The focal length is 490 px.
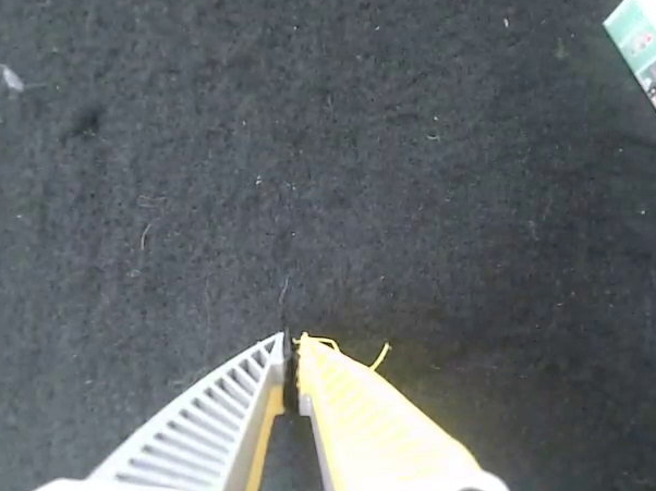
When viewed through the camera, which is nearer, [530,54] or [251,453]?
[251,453]

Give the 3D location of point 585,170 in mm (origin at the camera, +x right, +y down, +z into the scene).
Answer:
(71, -21, 140)

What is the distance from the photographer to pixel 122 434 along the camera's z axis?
13.2 centimetres

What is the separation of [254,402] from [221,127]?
0.081 m

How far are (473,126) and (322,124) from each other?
0.043m

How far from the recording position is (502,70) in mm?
143

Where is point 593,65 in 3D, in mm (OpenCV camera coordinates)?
(75, -51, 143)

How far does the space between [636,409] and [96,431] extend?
0.143 meters

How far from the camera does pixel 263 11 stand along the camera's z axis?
0.481ft

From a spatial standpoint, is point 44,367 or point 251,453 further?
point 44,367

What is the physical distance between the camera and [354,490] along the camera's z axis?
0.076 meters

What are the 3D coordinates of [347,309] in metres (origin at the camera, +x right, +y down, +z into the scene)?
(0.005, 0.018, 0.136)

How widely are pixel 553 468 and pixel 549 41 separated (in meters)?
0.117

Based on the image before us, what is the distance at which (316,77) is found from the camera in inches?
5.66

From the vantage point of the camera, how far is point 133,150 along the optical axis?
142 millimetres

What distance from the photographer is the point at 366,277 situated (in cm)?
13.7

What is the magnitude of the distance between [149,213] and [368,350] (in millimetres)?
72

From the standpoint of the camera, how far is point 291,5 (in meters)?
0.147

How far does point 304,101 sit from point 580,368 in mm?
105

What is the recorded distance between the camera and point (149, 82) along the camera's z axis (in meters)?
0.145

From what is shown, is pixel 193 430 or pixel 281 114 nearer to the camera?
pixel 193 430
